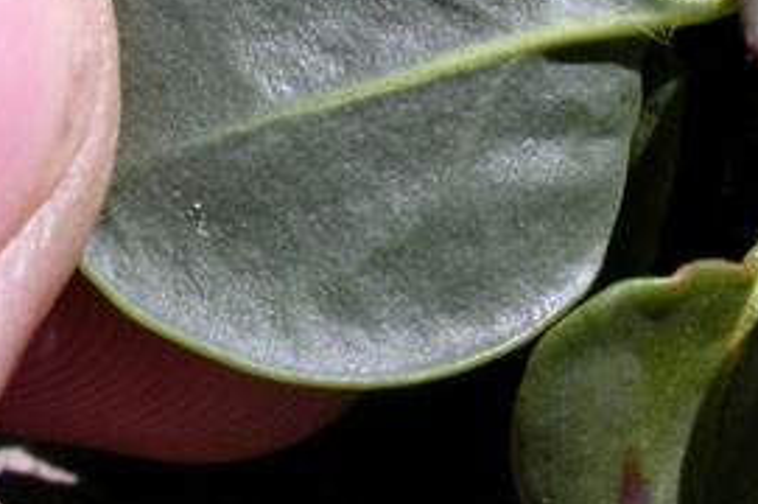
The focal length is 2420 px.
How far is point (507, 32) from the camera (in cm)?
8.2
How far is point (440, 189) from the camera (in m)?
0.08
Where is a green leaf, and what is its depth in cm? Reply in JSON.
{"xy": [370, 88], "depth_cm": 8.1}
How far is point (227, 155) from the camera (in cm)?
8.1
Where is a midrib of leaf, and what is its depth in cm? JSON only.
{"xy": [476, 63], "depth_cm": 8.2}
